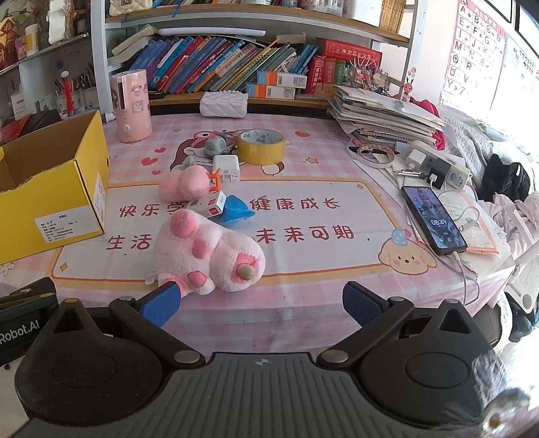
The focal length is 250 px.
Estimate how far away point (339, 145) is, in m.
0.553
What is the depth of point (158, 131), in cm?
54.7
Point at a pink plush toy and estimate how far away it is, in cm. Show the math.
Pixel: (209, 256)
Edges: (155, 239), (254, 284)
Span in the image = √((254 − 155)² + (284 − 239)²) = 109 px
Actual span ≈ 10.2 cm
Depth = focal length × actual span / span in the image = 250 × 10.2 / 109 = 23.4 cm
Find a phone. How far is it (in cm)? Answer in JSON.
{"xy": [432, 219], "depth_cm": 35.1}
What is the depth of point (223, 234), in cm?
22.5
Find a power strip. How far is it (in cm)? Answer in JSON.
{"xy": [458, 176], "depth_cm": 42.6}
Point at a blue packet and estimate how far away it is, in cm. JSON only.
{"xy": [235, 211], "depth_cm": 31.4}
